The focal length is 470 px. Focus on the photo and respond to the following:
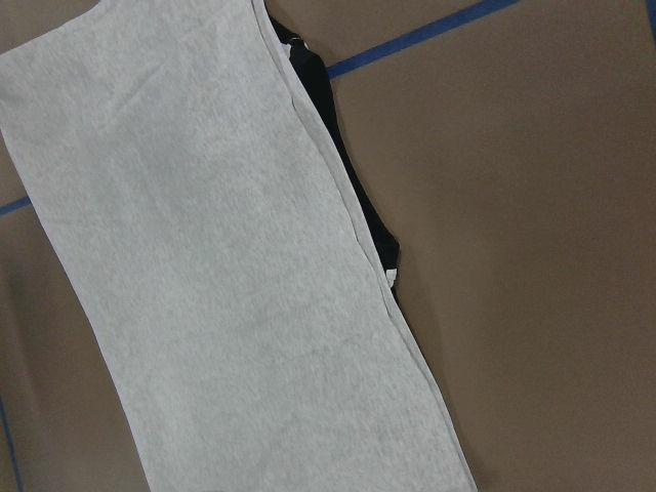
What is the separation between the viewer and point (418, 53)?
1.128ft

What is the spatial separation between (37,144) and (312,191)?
0.344 m

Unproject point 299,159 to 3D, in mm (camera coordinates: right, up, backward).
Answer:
(-24, 70, -389)

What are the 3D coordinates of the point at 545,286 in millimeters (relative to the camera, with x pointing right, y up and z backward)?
(148, -29, -324)

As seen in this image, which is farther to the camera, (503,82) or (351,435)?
(351,435)

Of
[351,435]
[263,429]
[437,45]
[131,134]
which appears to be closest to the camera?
[437,45]

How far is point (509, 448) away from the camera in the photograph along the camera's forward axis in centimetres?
34.4

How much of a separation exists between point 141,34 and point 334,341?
336 mm

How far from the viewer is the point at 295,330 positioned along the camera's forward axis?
402mm

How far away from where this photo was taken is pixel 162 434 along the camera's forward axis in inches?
19.12

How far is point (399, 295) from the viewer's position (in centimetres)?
36.9

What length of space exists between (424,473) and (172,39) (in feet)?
1.405

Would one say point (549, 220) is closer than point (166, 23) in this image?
Yes

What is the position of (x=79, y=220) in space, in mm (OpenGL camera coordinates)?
(-267, 25, -506)

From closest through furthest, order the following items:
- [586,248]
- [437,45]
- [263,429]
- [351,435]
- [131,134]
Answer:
[586,248] → [437,45] → [351,435] → [263,429] → [131,134]

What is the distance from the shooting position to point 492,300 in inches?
13.37

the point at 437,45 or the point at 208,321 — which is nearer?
the point at 437,45

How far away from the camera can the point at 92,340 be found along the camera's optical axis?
53.0 cm

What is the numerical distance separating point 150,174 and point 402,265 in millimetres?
257

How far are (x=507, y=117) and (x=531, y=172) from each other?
0.041 meters

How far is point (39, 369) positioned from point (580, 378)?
1.939ft

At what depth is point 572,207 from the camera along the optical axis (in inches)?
12.27

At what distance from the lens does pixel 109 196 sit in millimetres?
481
